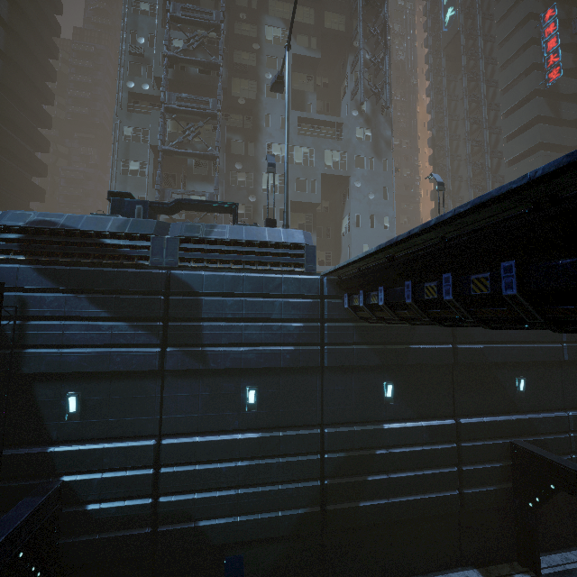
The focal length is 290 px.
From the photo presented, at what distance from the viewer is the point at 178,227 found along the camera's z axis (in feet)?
38.1

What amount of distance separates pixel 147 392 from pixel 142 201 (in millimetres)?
8463

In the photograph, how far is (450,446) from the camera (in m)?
12.1

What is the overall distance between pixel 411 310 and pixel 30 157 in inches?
1632

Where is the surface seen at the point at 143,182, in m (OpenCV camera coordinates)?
(-12.27, -8.98, 24.47)

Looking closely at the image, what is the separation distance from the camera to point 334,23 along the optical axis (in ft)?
97.6

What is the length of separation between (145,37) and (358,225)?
25499 mm

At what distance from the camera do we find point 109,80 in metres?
54.7

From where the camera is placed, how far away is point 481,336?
12.9m

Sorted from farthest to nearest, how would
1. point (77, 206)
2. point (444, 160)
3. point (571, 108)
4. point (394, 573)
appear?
point (77, 206) → point (444, 160) → point (571, 108) → point (394, 573)

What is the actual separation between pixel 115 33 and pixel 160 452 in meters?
79.6

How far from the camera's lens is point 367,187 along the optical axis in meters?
28.5

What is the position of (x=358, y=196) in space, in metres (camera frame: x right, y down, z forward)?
(6.85, -9.05, 28.27)

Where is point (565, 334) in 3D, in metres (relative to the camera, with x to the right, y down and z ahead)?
(13.33, 2.23, 13.87)

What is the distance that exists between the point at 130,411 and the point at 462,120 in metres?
51.3

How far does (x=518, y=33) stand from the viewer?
32625mm

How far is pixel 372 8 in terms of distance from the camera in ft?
91.8

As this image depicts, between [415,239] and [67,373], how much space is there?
37.9ft

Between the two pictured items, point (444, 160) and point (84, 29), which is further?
point (84, 29)

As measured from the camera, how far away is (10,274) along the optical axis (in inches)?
379

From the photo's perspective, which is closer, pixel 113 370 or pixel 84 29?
pixel 113 370

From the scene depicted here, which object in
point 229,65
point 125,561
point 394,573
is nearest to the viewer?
point 125,561

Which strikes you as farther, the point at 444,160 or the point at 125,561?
the point at 444,160
